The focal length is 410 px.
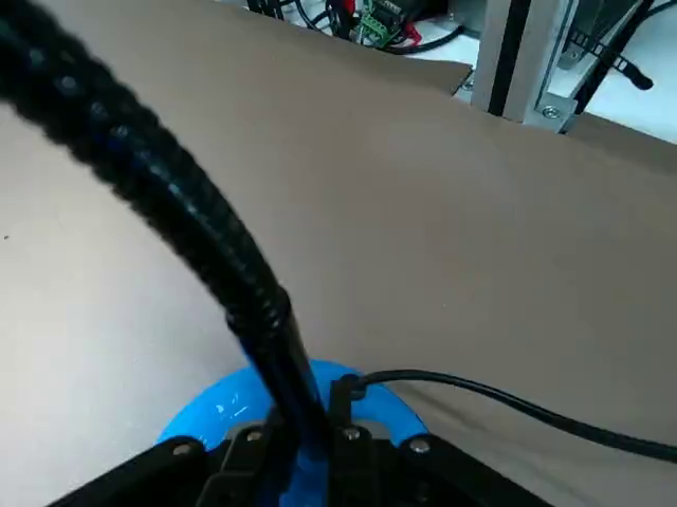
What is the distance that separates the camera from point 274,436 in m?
0.110

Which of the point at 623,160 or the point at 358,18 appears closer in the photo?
the point at 623,160

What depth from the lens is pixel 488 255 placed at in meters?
0.209

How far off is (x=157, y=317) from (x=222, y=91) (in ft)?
0.624

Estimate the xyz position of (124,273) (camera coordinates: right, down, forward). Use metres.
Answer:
(-0.122, 0.010, 0.230)

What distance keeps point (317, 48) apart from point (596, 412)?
0.311 m

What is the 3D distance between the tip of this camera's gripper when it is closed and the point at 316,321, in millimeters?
49

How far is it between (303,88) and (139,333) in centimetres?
20.5

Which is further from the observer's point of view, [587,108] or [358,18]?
[358,18]

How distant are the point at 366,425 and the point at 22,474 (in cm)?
16.1

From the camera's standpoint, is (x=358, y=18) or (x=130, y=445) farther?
(x=358, y=18)

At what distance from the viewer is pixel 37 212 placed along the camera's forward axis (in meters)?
0.265

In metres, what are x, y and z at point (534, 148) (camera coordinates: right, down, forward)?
(0.117, -0.064, 0.244)

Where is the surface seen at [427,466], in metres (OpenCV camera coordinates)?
(0.020, 0.049, 0.094)

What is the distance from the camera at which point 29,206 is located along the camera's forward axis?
0.883 feet

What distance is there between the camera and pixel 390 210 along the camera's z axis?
232mm

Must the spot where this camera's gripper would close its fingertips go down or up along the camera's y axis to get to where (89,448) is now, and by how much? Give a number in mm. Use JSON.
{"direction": "down", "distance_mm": 31}

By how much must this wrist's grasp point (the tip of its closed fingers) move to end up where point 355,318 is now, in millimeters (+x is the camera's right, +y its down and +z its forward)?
(16, -24, 43)

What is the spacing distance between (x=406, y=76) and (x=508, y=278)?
0.574ft

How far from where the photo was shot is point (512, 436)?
16.2 centimetres

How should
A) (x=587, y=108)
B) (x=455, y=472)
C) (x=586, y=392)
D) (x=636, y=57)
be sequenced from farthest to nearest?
(x=636, y=57), (x=587, y=108), (x=586, y=392), (x=455, y=472)

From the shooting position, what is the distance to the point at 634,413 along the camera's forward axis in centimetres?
16.2

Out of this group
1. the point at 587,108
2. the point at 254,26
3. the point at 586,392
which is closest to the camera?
the point at 586,392

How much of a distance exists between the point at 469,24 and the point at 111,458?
0.387 meters

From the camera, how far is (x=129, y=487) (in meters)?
0.088

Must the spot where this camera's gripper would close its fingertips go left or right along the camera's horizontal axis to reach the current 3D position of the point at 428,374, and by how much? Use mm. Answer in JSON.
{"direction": "right", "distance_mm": 47}

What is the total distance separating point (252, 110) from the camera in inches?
11.70
